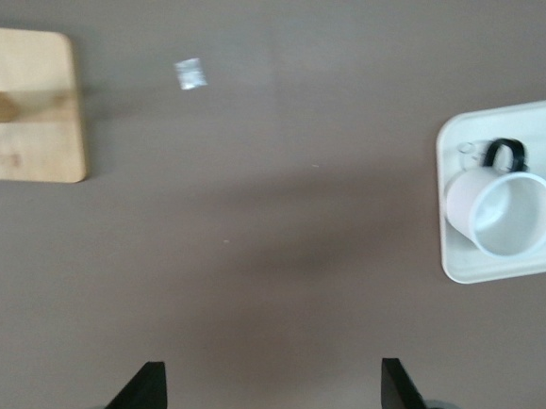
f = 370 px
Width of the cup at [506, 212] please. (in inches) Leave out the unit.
4.4
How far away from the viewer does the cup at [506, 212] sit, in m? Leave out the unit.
0.465
